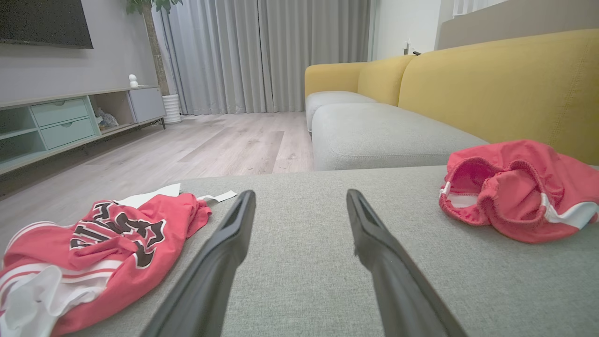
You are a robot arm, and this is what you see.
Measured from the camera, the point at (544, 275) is 0.7 ft away.
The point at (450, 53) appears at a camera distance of 3.6 ft.
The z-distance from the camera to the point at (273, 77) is 11.6 ft.
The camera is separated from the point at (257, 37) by 10.9 ft.
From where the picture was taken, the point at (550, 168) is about 0.9 ft away.
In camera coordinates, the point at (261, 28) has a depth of 10.7 ft.
